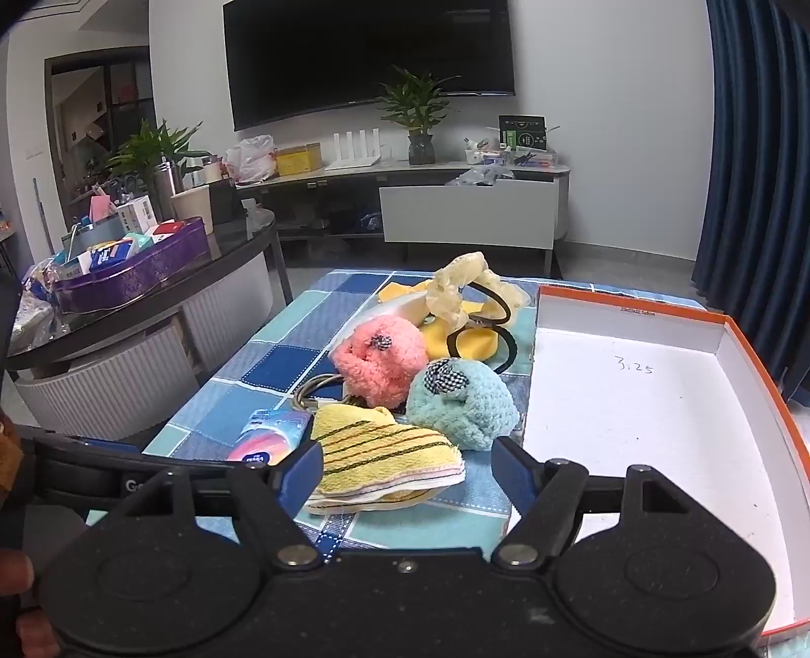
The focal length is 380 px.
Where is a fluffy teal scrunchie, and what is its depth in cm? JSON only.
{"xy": [456, 398], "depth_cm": 24.5}
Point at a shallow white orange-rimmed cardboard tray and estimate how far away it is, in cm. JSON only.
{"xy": [667, 387], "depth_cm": 29.2}
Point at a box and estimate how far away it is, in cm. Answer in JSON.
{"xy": [293, 161], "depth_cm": 152.0}
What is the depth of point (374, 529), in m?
0.22
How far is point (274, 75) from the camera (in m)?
1.39
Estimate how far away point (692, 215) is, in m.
1.27
